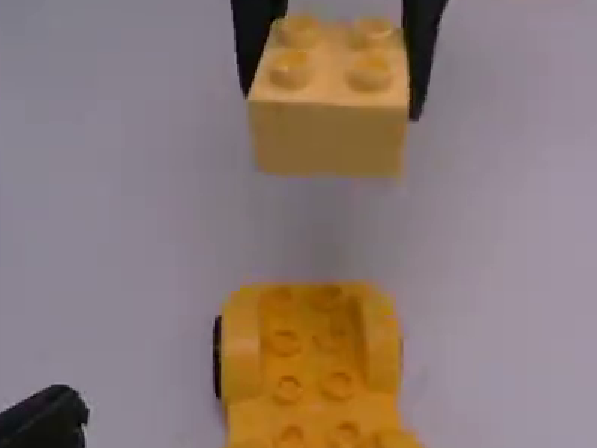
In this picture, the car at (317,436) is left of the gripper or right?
left
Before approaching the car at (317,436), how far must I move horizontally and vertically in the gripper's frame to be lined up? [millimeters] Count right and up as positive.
[-14, -60]
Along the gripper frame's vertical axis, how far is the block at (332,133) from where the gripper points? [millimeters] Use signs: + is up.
34
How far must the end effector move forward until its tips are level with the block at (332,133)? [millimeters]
41
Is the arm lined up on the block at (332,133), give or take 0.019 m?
No.
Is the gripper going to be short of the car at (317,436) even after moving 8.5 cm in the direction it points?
No.
